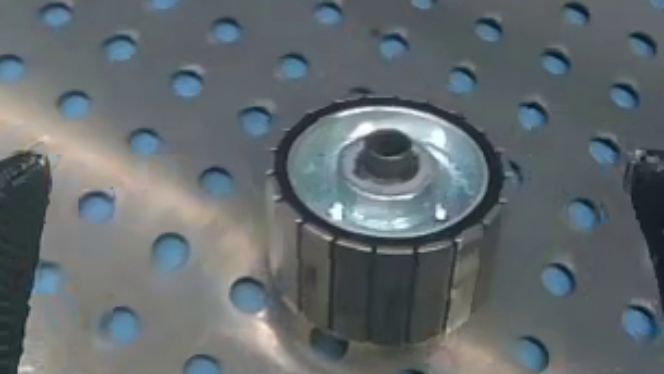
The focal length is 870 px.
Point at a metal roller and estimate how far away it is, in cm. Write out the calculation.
Position in the image: (386, 205)
Edges: (385, 98), (385, 344)
Apparent size = 344 - 98 = 246 px
True size ≈ 4.7 cm
Distance from the camera = focal length · true size / apparent size = 870 · 4.7 / 246 = 16.6 cm
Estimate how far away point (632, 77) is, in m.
0.228
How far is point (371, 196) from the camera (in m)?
0.159
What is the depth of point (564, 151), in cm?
21.4
